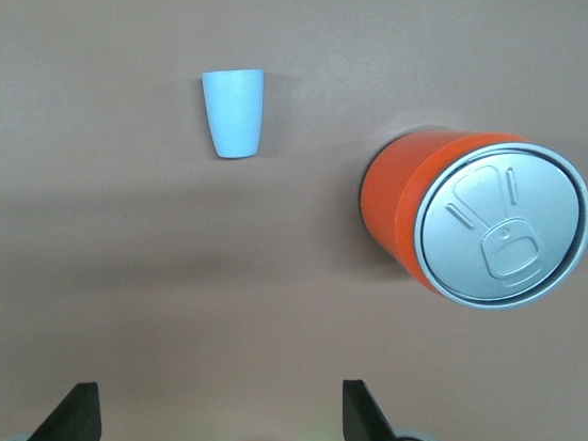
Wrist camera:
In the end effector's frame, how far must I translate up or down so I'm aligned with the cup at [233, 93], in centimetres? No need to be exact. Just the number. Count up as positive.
19

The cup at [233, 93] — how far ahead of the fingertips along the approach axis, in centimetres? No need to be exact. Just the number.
35

